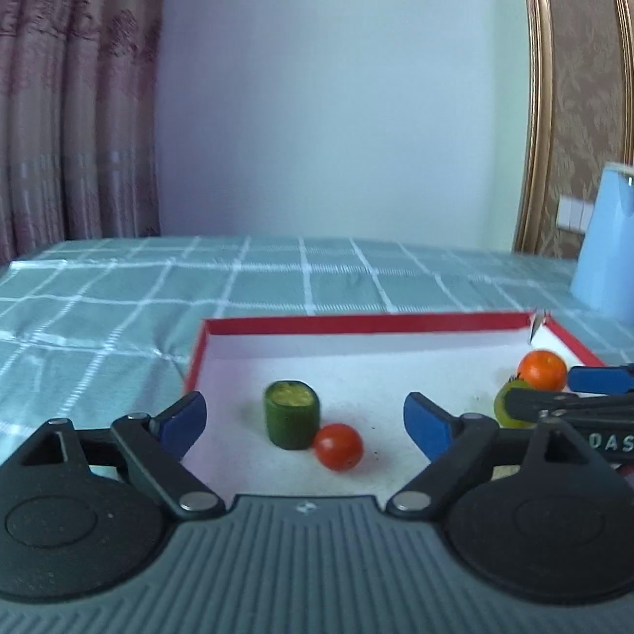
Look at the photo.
Operator: Which sits closer to the camera, the red tomato at pixel [339, 447] or the green tomato at pixel [499, 406], in this frame?
Robot: red tomato
Operator: Please check if the red tomato at pixel [339, 447]'s width goes beyond 6 centimeters.
Robot: nope
